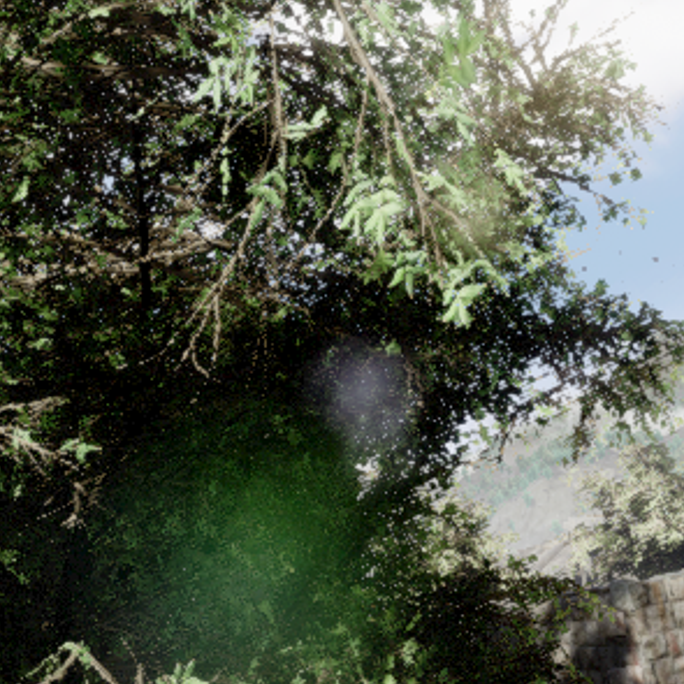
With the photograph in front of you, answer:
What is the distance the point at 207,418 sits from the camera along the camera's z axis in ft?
14.2

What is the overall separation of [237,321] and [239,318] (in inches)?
1.5

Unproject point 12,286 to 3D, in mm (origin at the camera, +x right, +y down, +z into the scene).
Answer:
(-1615, -304, 3939)

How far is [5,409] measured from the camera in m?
4.02

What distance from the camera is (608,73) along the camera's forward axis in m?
4.53

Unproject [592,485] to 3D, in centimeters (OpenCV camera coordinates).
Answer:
(863, 478, 2472)

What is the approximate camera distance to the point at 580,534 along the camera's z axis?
24.7 metres

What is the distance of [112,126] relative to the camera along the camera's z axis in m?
3.25

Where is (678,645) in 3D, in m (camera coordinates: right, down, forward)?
(5.76, 5.10, 12.33)

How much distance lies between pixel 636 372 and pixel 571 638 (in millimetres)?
9436

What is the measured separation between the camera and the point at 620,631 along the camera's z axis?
1241 cm

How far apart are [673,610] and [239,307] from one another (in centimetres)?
1152

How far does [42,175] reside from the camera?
3027mm

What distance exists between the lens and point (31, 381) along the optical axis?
4455mm

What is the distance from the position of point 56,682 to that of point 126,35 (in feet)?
12.6

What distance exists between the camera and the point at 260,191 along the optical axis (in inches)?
70.9
